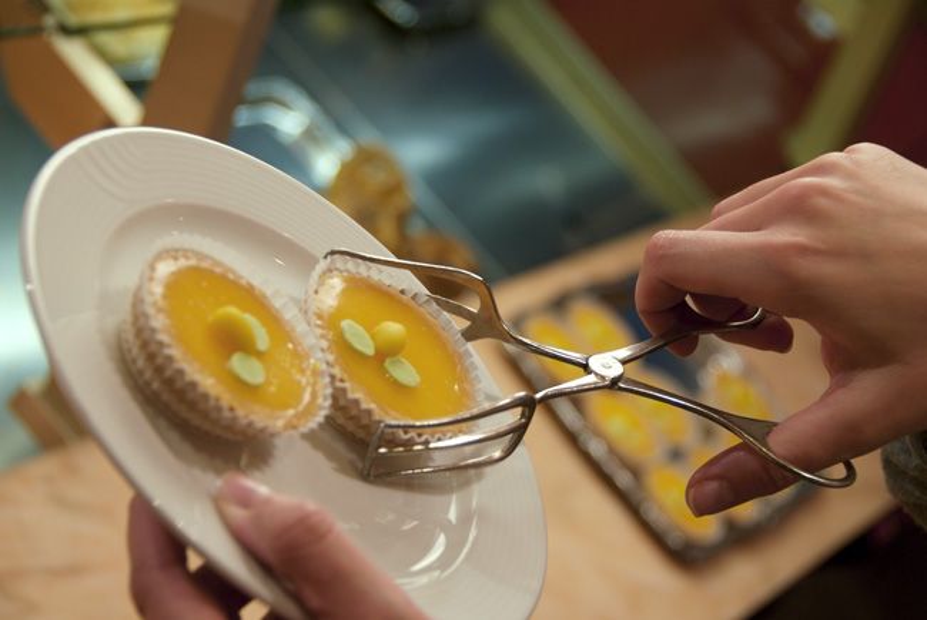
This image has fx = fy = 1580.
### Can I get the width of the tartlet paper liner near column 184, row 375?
roughly 7.9cm

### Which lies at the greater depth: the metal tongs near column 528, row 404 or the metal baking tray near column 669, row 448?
the metal baking tray

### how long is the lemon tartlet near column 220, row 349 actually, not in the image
roughly 8.0cm

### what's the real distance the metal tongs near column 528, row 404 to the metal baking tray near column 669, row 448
roughly 53.2cm

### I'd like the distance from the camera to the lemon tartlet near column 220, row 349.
roughly 56.9cm

